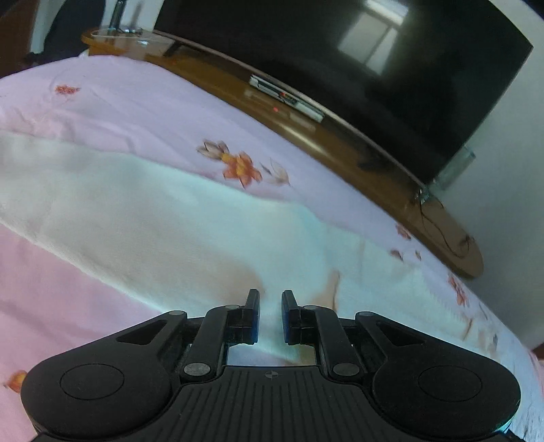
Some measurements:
what is distance of pixel (313, 269) to the camera
(in cm) -> Pixel (313, 269) is at a depth of 20.4 cm.
How distant is pixel (90, 317) from pixel (313, 269), in cm? -> Taking depth into account, pixel (313, 269) and pixel (90, 317) are 16.5 cm apart.
Estimate the true distance between pixel (162, 226) and pixel (184, 226). (in cm) -> distance from pixel (162, 226) to pixel (184, 226) is roughly 1.6 cm
How much distance lies between pixel (187, 48) and pixel (413, 285), point to point, in cm? -> Taking depth into account, pixel (187, 48) and pixel (413, 285) are 106.6 cm apart.
